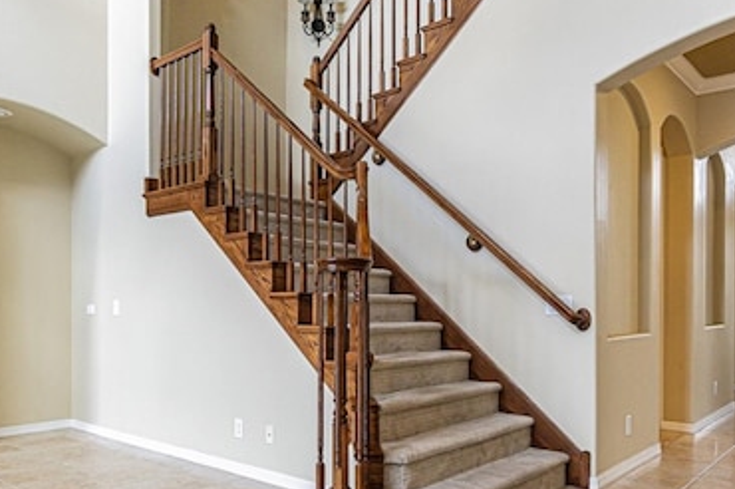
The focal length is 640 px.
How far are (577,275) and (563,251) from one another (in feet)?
0.56

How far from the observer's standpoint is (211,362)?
170 inches

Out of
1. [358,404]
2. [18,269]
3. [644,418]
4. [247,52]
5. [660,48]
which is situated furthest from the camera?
[247,52]

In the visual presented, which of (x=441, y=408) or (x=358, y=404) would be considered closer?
(x=358, y=404)

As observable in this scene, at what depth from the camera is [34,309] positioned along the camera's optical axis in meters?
5.62

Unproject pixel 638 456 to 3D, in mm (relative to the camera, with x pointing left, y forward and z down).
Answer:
(-1870, 4329, 1463)

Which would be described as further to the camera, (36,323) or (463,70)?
(36,323)

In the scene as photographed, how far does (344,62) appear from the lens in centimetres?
636

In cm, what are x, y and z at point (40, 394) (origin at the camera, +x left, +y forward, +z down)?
(288, 558, 133)

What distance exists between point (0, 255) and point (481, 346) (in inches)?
162

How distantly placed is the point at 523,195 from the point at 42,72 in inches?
149

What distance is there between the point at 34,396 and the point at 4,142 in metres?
2.20

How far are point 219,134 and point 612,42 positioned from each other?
2.66m

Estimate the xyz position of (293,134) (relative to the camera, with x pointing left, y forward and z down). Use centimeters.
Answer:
(43, 382, -63)

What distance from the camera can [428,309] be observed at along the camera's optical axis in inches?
180

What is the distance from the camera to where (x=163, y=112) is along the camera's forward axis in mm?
5126

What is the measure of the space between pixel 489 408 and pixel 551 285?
87 centimetres

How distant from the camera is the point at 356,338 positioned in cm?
302

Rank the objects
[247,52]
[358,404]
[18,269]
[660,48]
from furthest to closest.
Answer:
[247,52]
[18,269]
[660,48]
[358,404]

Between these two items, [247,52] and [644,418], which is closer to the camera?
[644,418]

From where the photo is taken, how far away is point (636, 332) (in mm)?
4655

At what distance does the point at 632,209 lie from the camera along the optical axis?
4762 mm

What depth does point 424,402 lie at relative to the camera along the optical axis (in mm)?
3514
